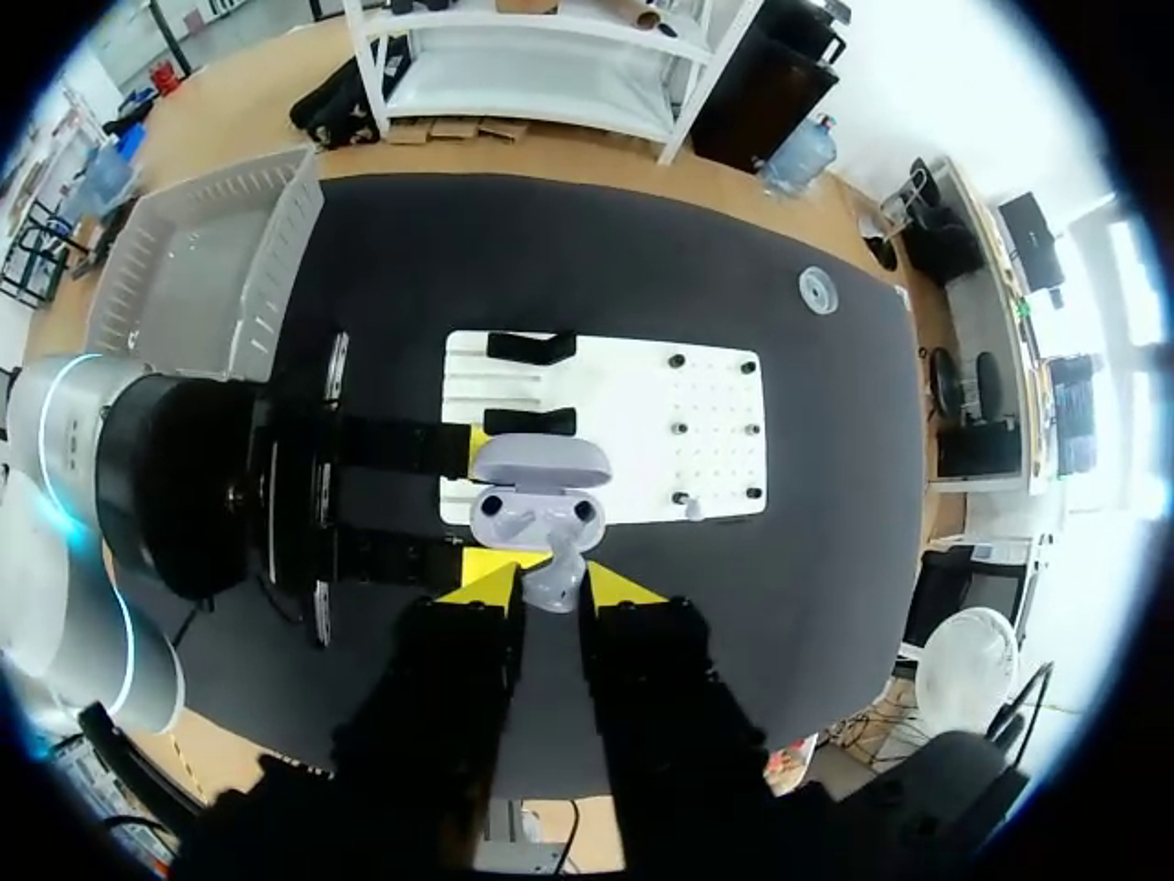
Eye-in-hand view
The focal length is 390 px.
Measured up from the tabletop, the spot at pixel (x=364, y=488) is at 0.000 m.
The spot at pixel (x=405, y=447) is 0.168 m above the tabletop.
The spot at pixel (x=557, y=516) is 0.177 m above the tabletop.
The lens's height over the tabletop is 0.316 m.
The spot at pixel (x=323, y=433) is 0.177 m above the tabletop.
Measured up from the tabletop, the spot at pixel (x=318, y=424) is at 0.178 m.
